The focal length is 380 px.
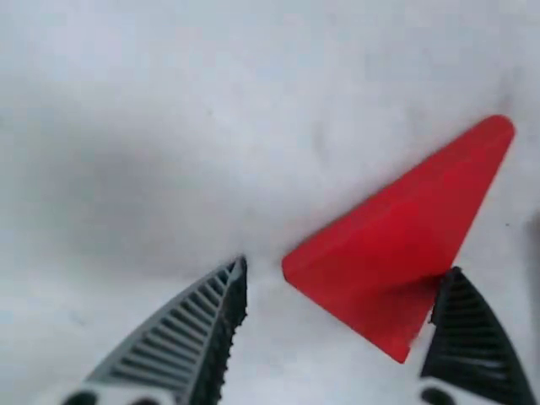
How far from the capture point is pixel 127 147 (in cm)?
10.3

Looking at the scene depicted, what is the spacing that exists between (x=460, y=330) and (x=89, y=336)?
12.4cm

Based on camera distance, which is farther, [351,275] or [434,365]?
[351,275]

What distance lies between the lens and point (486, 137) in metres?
0.103

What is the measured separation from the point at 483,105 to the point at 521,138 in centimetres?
1.7

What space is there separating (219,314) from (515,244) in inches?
4.01

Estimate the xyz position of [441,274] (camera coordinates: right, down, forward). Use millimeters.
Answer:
(62, 26, 131)

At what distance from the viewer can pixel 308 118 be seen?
0.333 ft

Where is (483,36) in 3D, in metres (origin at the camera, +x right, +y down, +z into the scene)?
(0.053, -0.038, 0.091)

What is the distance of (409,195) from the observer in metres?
0.111

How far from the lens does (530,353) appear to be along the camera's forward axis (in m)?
0.161

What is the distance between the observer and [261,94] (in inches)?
3.82

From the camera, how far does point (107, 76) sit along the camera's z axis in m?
0.092

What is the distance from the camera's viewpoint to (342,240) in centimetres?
11.9

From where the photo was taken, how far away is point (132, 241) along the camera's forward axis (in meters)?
0.122

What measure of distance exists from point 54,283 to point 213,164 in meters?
0.071

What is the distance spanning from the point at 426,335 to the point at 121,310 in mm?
116

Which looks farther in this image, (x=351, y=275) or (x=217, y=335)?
(x=351, y=275)

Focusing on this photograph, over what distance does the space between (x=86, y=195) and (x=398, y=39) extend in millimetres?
93

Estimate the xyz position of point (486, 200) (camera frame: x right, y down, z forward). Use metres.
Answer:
(0.069, 0.001, 0.119)

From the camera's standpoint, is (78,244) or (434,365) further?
(78,244)
